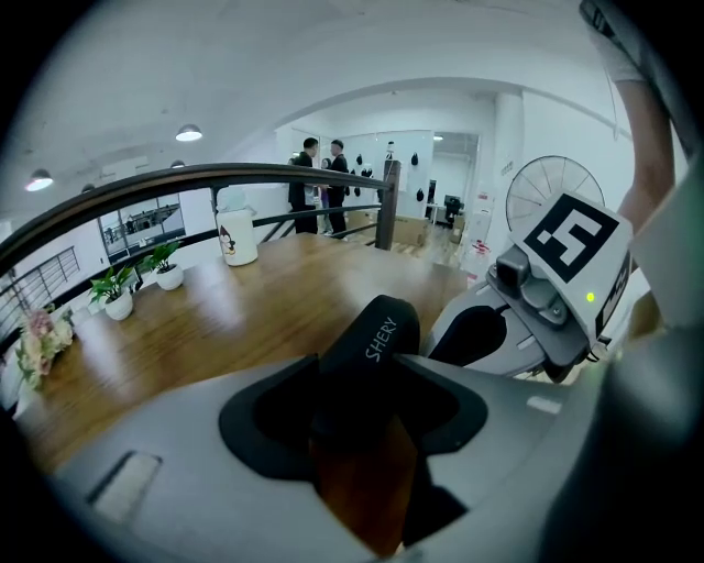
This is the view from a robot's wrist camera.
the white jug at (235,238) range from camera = 12.5 inches
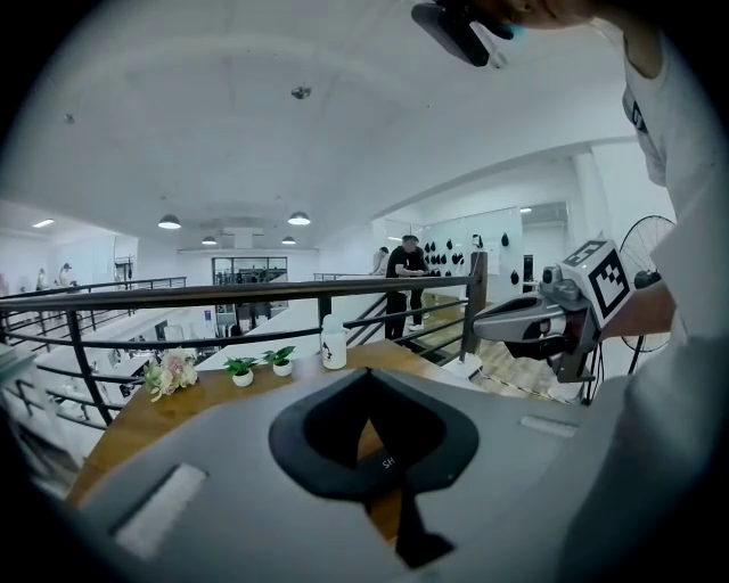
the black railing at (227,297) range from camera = 21.4 inches
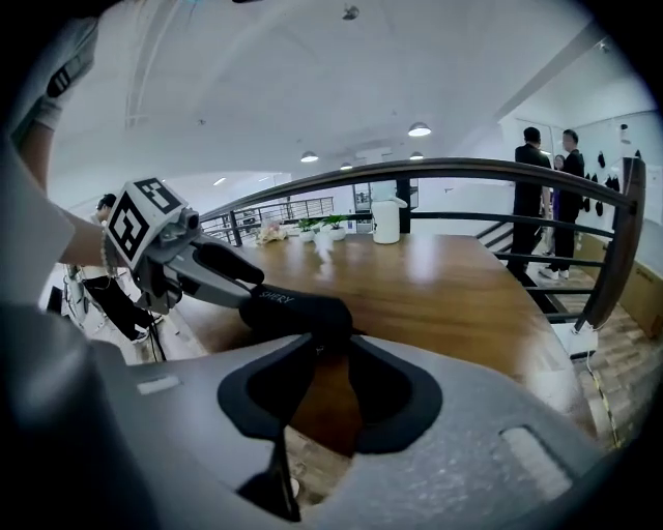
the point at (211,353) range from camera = 6.2 inches
